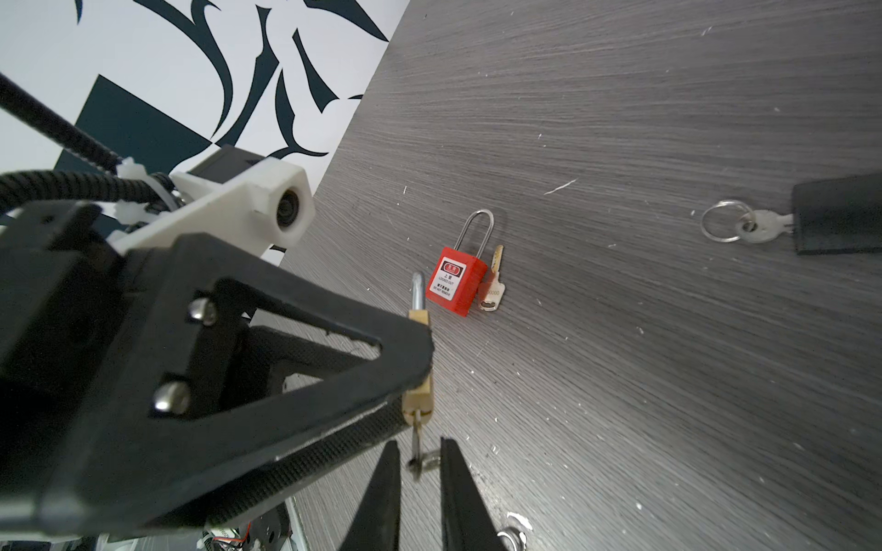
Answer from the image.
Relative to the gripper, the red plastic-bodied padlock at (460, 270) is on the right.
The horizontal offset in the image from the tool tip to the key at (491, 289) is 5.9 cm to the right.
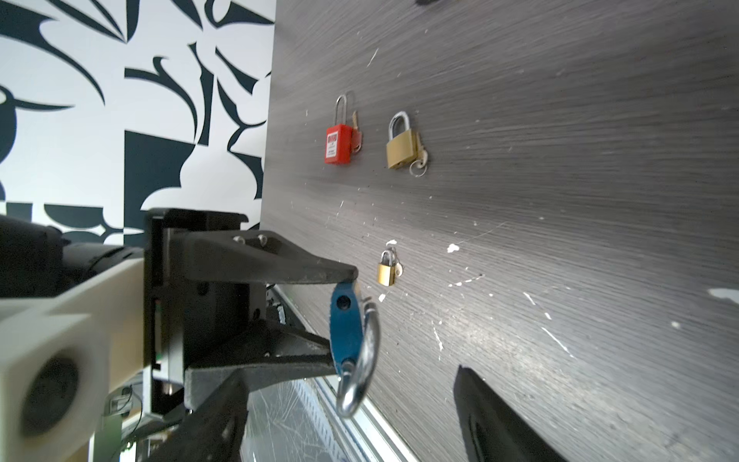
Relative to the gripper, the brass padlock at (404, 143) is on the right.
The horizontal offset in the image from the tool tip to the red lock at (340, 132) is 1.3 cm to the left.
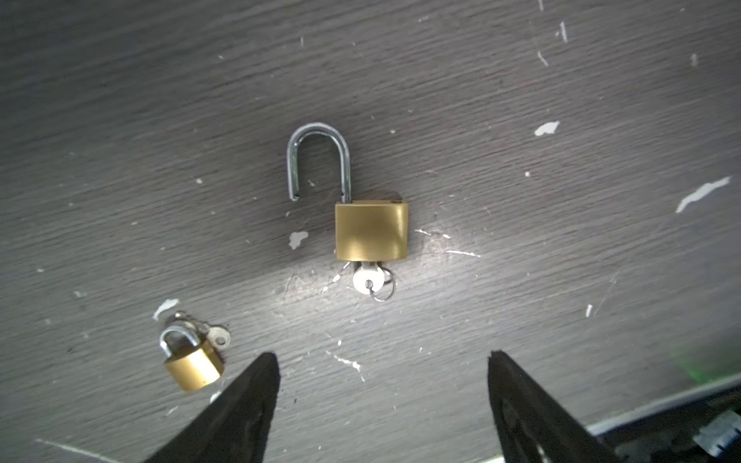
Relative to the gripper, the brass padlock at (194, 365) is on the left.
